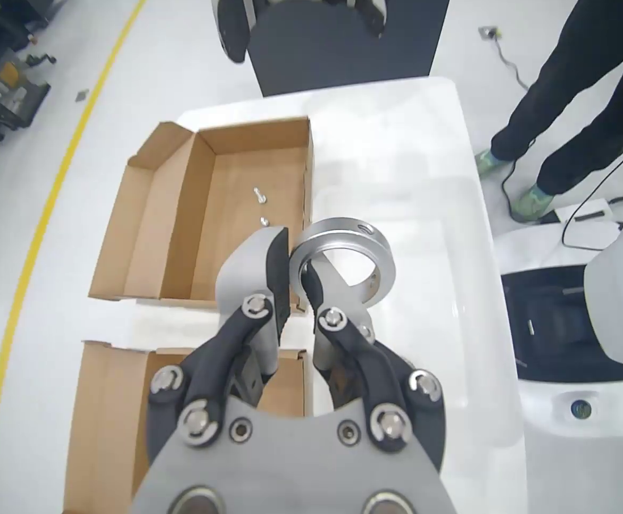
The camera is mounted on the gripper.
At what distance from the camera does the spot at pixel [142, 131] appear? 63.1 in
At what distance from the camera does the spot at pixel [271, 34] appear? 36.2 in
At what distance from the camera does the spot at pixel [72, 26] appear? 93.5 in
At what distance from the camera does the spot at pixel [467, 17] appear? 60.8 in
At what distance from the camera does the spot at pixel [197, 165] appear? 17.9 in
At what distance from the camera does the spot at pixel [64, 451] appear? 41.4 in
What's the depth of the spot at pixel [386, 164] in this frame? 17.8 in
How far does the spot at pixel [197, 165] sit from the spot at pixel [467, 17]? 83.9 in
